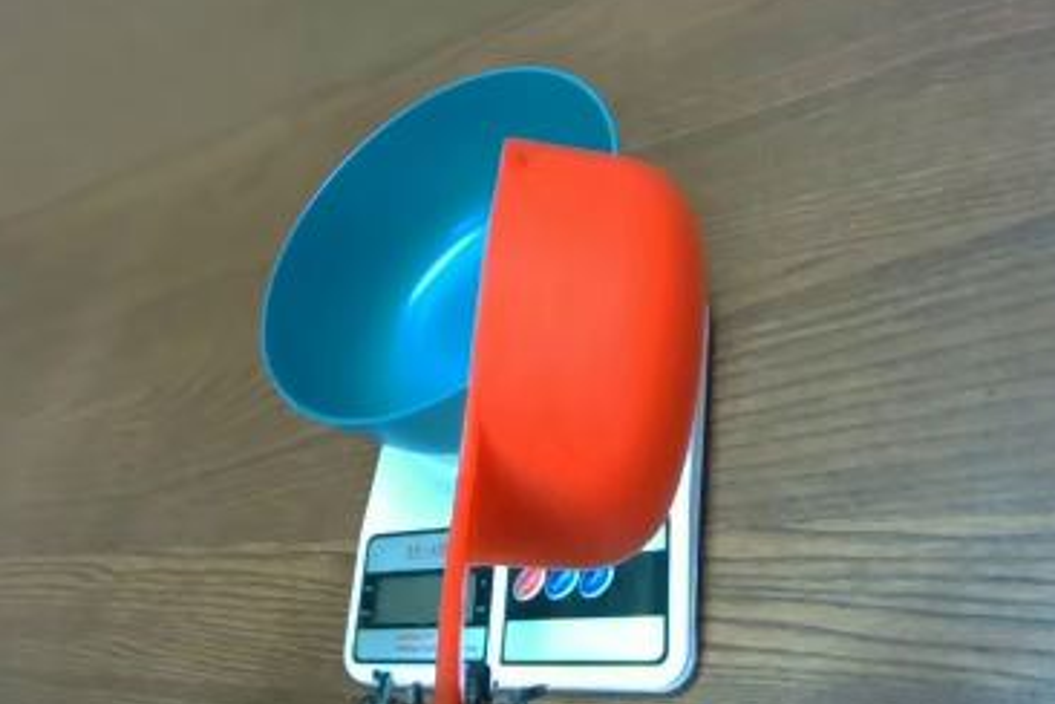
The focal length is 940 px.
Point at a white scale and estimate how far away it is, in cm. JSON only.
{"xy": [575, 627], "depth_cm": 34.2}
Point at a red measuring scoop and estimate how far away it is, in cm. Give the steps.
Pixel: (586, 362)
Endpoints: (464, 434), (681, 461)
Size in the image = √((681 - 464)² + (461 - 434)²) = 219 px
Actual size ≈ 2.8 cm
Distance = focal length · actual size / size in the image = 940 · 2.8 / 219 = 12.0 cm
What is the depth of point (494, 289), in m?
0.11
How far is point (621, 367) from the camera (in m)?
0.11
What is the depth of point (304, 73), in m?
0.70
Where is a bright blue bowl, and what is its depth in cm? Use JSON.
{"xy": [370, 298], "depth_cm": 43.8}
